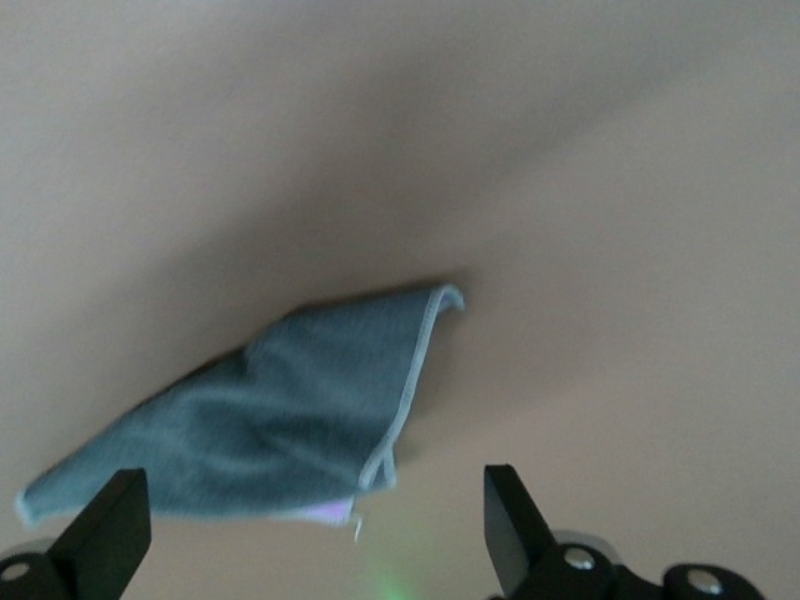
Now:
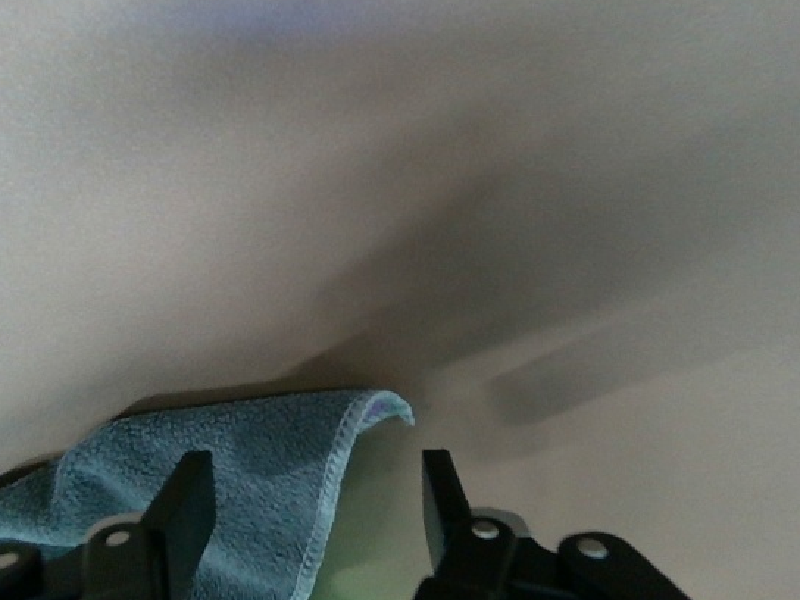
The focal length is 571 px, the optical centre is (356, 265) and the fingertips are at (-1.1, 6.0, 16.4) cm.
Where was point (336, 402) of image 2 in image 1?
[422, 294]
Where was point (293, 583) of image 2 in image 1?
[399, 407]
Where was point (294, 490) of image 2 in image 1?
[399, 350]
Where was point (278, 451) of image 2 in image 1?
[390, 327]
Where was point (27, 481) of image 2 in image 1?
[225, 363]
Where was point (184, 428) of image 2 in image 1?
[331, 318]
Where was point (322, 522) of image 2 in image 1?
[415, 368]
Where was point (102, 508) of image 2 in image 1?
[283, 372]
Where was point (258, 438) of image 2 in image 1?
[377, 320]
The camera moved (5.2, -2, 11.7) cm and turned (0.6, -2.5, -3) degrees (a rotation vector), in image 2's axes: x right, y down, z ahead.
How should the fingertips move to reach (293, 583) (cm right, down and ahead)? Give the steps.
In image 1: (399, 407)
Lens distortion: small
Corrected for the turn = (399, 407) rotated by (-0.6, 2.5, 3) degrees = (417, 417)
Parallax in y = 417 - 583 = -166 px
Pixels from centre = 417 - 265 = 152 px
Depth = (focal length * move down - pixels from centre * move ahead) / parallax = (571 * (-2) - 152 * 11.7) / (-166) = (-1142 - 1778.4) / (-166) = -2920.4 / (-166) = 17.6 cm
Right of the camera = (x - centre x) * depth / focal length = (293 - 356) * 17.6 / 571 = -1.9 cm
Down from the camera = (y - centre y) * depth / focal length = (583 - 265) * 17.6 / 571 = 9.8 cm
From the fingertips = (right, down, depth) - fingertips = (-1.9, 9.8, 17.6) - (-1.1, 6.0, 16.4) = (-0.8, 3.8, 1.2) cm
Between the fingers? no
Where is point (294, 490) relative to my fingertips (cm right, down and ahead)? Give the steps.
In image 1: (399, 350)
Lens distortion: small
Corrected for the turn = (399, 350) rotated by (-0.6, 2.5, 3) degrees = (420, 359)
Parallax in y = 359 - 490 = -131 px
Pixels from centre = 359 - 265 = 94 px
Depth = (focal length * move down - pixels from centre * move ahead) / parallax = (571 * (-2) - 94 * 11.7) / (-131) = (-1142 - 1099.8) / (-131) = -2241.8 / (-131) = 17.1 cm
Right of the camera = (x - centre x) * depth / focal length = (294 - 356) * 17.1 / 571 = -1.9 cm
Down from the camera = (y - centre y) * depth / focal length = (490 - 265) * 17.1 / 571 = 6.7 cm
From the fingertips = (right, down, depth) - fingertips = (-1.9, 6.7, 17.1) - (-1.1, 6.0, 16.4) = (-0.8, 0.7, 0.7) cm
Between the fingers? maybe
